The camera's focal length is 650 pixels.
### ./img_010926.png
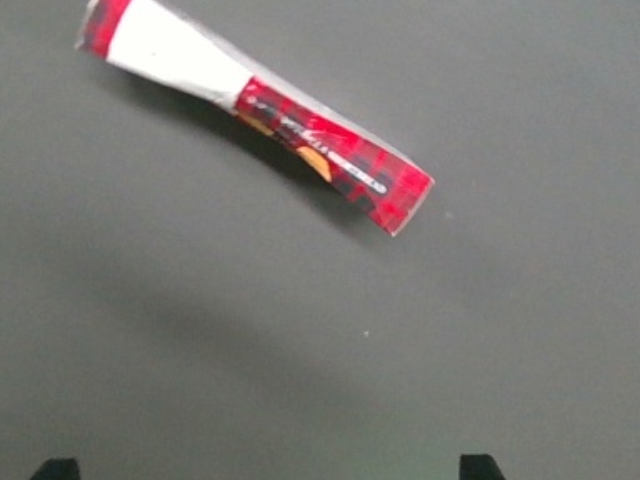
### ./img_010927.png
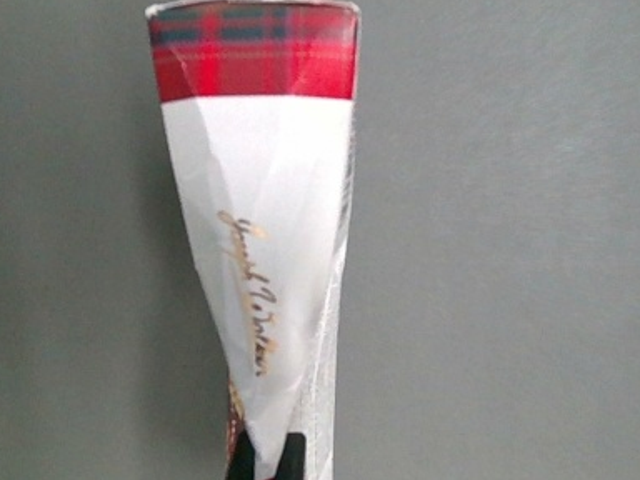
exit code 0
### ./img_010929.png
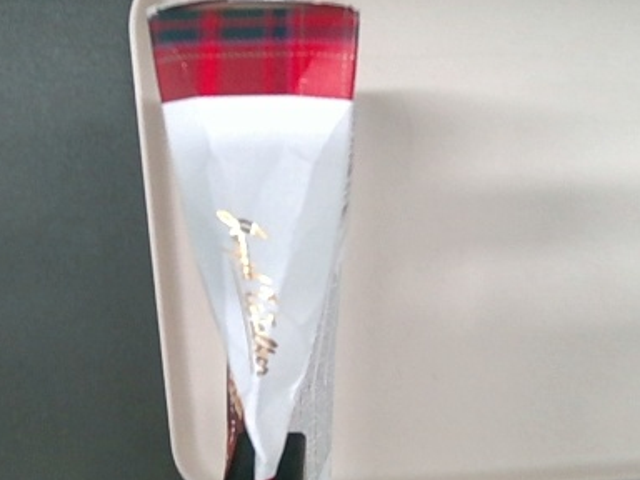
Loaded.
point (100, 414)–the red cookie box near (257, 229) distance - 23 cm
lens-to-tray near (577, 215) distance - 31 cm
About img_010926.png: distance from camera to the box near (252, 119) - 37 cm
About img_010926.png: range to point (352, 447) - 54 cm
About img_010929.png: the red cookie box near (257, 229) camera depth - 14 cm
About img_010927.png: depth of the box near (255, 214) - 14 cm
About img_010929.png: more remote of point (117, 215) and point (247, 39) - point (117, 215)
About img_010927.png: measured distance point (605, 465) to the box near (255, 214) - 29 cm
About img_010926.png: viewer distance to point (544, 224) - 49 cm
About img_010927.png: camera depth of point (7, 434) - 36 cm
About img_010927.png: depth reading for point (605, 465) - 34 cm
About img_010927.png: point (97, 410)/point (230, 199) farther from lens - point (97, 410)
